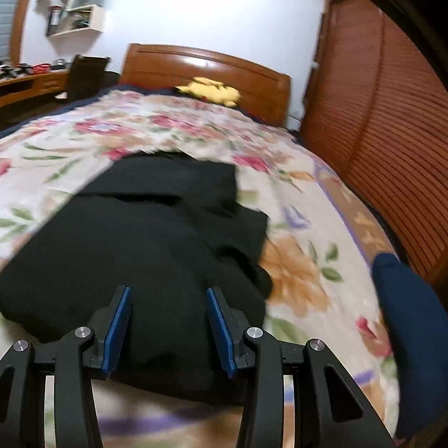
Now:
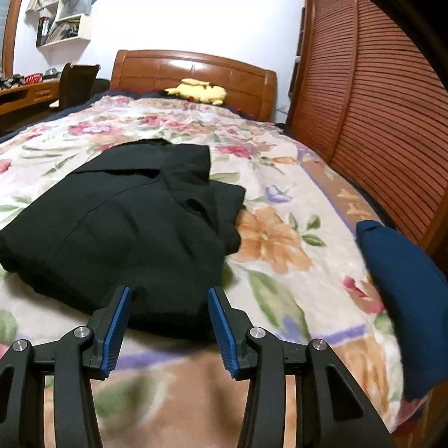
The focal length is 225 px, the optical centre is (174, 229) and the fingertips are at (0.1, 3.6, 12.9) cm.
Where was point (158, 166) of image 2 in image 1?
[180, 191]
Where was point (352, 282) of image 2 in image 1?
[365, 322]
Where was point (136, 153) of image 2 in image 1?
[153, 170]
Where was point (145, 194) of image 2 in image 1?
[165, 226]
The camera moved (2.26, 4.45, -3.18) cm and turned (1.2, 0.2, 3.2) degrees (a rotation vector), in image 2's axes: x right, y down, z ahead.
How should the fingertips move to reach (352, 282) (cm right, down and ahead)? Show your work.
Same point in image 1: (365, 322)
Lens distortion: too large to triangulate
Estimated depth ≈ 22.7 cm
Right of the camera ≈ 24.3 cm
Down from the camera ≈ 7.2 cm
From the fingertips = (right, down, depth) − fingertips = (24.3, 7.2, 22.7) − (0.1, 3.6, 12.9) = (24.2, 3.6, 9.8) cm
Would the fingertips close on that exact spot? no
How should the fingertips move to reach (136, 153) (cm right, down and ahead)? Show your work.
Same point in image 1: (153, 170)
Lens distortion: too large to triangulate
Estimated depth ≈ 27.4 cm
Right of the camera ≈ -4.8 cm
Down from the camera ≈ -9.7 cm
From the fingertips = (right, down, depth) − fingertips = (-4.8, -9.7, 27.4) − (0.1, 3.6, 12.9) = (-4.9, -13.3, 14.5) cm
Would the fingertips close on that exact spot? no
